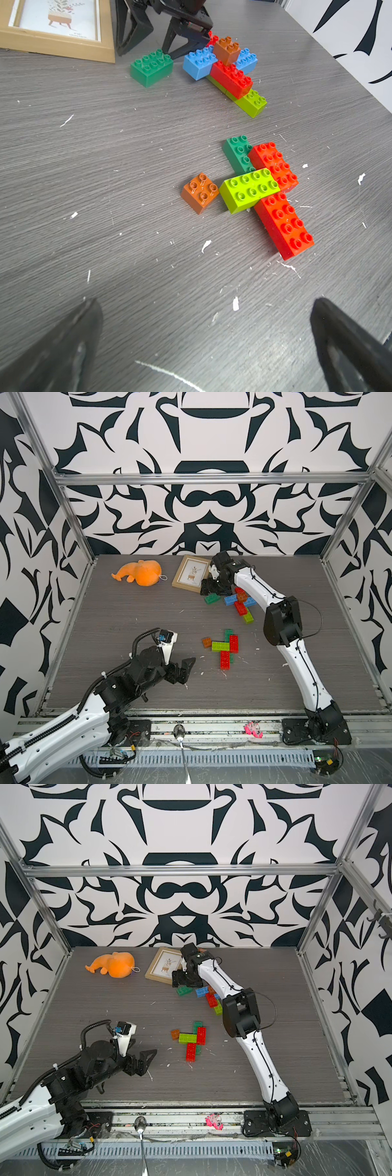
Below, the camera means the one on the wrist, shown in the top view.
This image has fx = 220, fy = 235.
Q: I'm aiming for the loose dark green brick at (151, 67): left or right from here?
A: With the gripper as reference, the loose dark green brick at (151, 67) sits to the left.
Q: Which direction along the image's vertical axis must the gripper shift to point at the loose dark green brick at (151, 67)?
A: To point straight at the loose dark green brick at (151, 67), the robot's hand shifts in its camera picture up.
Q: Along the gripper's pointing direction, would the orange-brown square at (198, 193) lie beyond a 3 inches advance?
A: Yes
Q: what is distance of the loose dark green brick at (151, 67) to the camera
A: The z-distance from the camera to the loose dark green brick at (151, 67) is 12.8 inches.
